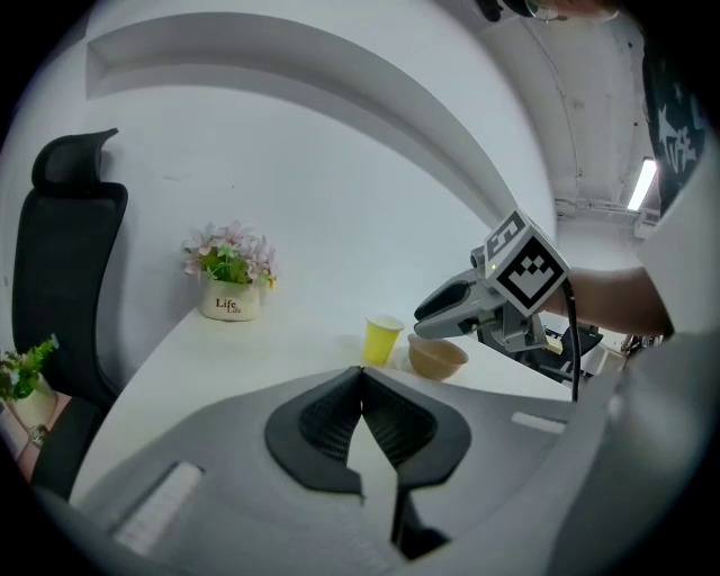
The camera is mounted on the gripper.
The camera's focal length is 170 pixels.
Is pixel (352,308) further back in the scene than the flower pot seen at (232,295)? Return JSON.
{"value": true}
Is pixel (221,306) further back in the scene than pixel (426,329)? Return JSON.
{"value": true}
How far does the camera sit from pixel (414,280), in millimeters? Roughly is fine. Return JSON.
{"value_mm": 672}
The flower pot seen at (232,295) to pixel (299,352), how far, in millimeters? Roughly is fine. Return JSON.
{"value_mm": 176}
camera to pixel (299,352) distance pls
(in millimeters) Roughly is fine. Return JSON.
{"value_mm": 274}
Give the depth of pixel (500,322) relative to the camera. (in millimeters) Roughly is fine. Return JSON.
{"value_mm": 163}
